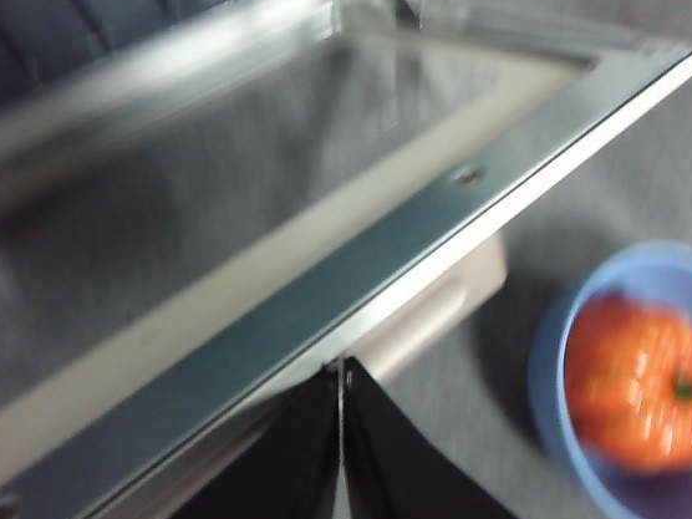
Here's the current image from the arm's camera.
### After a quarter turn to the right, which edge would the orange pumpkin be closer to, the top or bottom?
bottom

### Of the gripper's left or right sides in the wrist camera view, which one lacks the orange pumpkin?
left

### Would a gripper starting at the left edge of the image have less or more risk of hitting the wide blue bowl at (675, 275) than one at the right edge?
less

